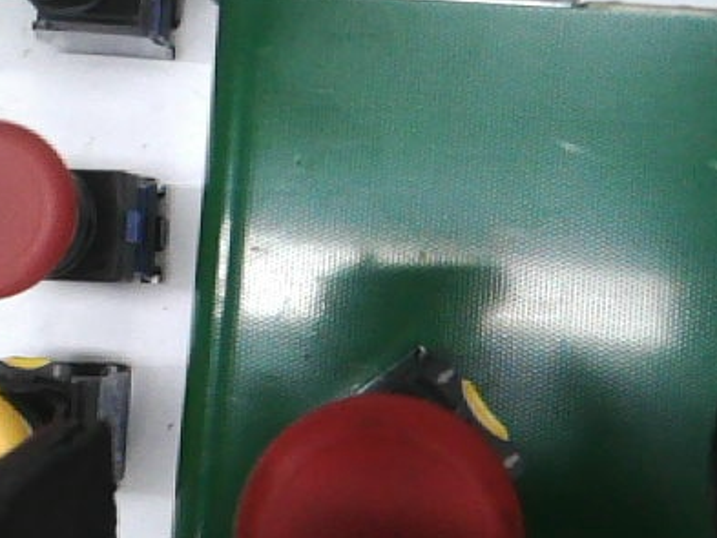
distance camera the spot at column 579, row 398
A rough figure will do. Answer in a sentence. The camera sees the spot at column 579, row 398 at a depth of 187 mm.
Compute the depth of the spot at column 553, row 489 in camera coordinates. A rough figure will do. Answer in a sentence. The photo places the spot at column 553, row 489 at a depth of 187 mm.
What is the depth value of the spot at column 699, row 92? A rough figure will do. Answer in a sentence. The spot at column 699, row 92 is at a depth of 186 mm.
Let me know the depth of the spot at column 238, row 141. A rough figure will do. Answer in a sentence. Seen from the camera, the spot at column 238, row 141 lies at a depth of 196 mm.
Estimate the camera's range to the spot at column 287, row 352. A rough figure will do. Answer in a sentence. Along the camera's viewing axis, the spot at column 287, row 352 is 193 mm out.
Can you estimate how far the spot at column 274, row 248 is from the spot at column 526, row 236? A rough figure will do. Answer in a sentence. The vector from the spot at column 526, row 236 to the spot at column 274, row 248 has a length of 54 mm.
